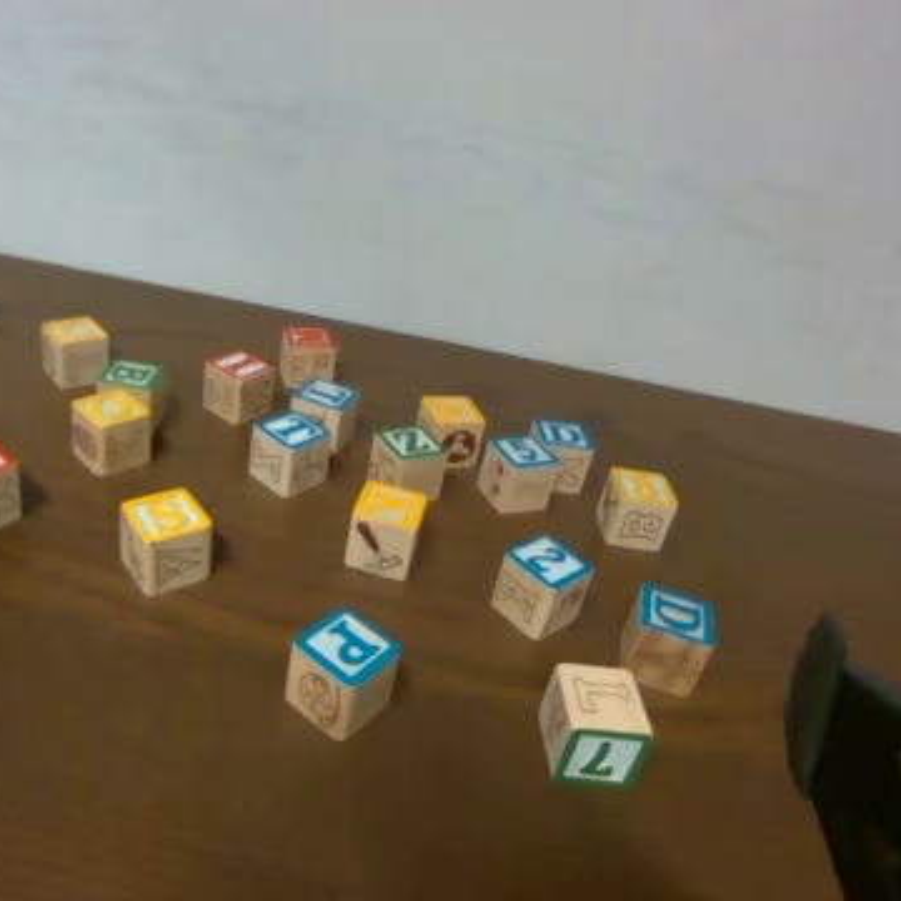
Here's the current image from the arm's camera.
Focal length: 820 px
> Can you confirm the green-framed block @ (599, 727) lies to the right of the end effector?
yes
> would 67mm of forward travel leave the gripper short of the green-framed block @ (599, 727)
yes
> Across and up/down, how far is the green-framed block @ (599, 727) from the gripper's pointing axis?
right 78mm, down 136mm
